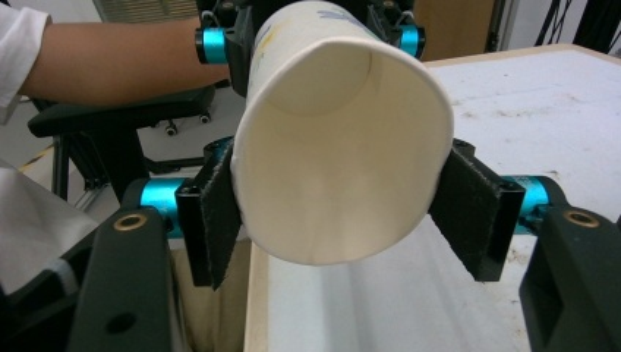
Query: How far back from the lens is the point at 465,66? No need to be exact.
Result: The depth is 21 in.
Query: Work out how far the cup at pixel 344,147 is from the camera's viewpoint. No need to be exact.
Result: The depth is 5 in.
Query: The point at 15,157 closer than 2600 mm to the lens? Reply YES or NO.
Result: YES
